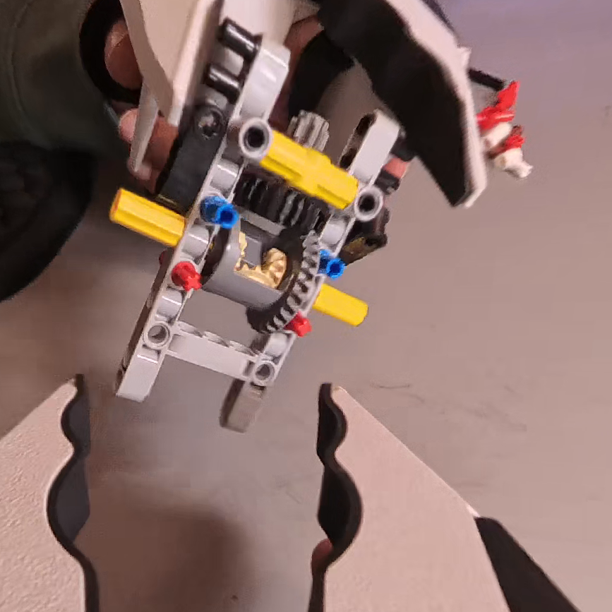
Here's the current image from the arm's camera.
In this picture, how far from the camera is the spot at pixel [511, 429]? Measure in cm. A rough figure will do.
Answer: 21cm
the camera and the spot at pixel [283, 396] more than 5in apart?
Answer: Yep
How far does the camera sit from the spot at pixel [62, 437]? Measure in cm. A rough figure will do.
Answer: 10cm
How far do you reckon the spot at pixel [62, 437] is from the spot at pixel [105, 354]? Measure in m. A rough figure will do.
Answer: 0.13m
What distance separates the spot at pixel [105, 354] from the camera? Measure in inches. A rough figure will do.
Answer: 9in
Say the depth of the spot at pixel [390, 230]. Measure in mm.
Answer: 285mm
